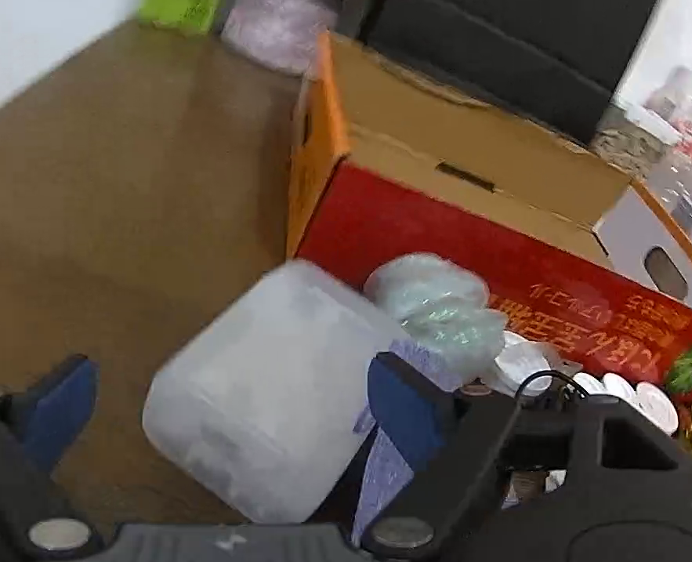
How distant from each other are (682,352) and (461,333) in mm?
197

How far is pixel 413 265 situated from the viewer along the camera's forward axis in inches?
10.05

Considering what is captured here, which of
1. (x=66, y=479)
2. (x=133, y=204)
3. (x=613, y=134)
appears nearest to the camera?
(x=66, y=479)

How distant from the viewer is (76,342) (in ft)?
0.656

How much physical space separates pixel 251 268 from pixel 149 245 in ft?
0.165

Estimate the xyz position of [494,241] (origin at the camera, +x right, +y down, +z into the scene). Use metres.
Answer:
(0.070, -0.017, 0.269)

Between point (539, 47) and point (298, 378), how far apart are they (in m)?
0.458

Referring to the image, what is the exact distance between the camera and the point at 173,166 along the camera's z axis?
0.319 meters

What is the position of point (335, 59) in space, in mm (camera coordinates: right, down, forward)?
(-4, -169, 427)

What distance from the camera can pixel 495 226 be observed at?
263 millimetres

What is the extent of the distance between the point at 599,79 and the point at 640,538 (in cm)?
55.7

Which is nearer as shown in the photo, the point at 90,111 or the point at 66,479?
the point at 66,479

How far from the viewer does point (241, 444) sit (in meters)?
0.165

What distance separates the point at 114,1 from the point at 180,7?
0.144 metres

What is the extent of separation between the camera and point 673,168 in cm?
63.6

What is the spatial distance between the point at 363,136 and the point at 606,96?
271 millimetres

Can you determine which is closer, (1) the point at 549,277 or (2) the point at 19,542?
(2) the point at 19,542

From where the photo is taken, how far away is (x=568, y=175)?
0.502 meters

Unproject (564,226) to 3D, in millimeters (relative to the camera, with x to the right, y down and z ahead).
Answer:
(206, -46, 518)

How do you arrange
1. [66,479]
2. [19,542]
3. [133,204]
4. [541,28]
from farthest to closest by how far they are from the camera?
[541,28] > [133,204] > [66,479] > [19,542]

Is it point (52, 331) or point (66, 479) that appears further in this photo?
point (52, 331)

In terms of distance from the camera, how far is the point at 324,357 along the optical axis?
0.194 metres

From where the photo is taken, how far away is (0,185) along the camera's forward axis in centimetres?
24.2
